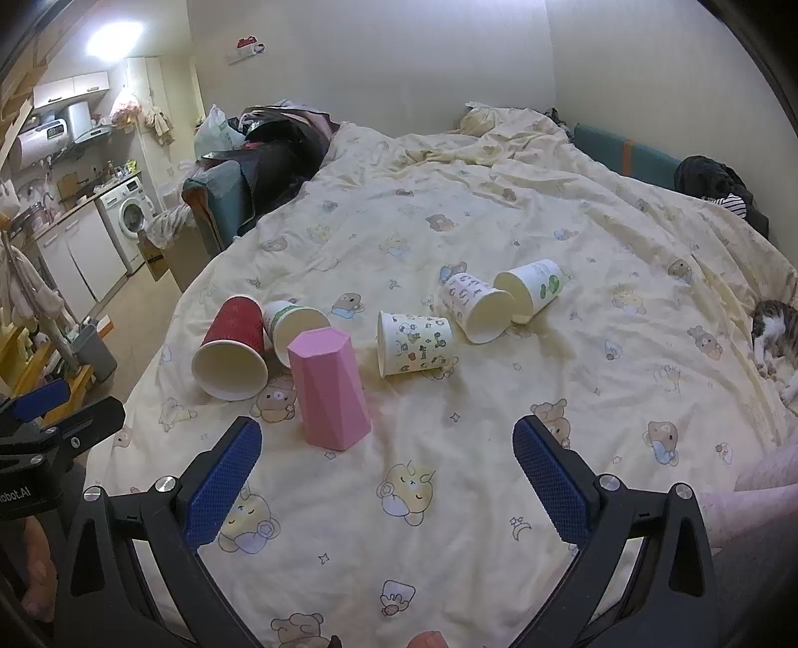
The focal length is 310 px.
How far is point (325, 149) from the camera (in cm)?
109.8
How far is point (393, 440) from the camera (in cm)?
26.5
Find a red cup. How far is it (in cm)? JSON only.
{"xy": [228, 365], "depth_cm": 29.6}
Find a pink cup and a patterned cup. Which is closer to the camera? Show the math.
Pink cup: pixel (328, 388), depth ≈ 23.6 cm
Patterned cup: pixel (411, 343), depth ≈ 29.4 cm
Compare the depths: 23.6 < 29.4
Answer: pink cup
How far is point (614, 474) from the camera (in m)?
0.191
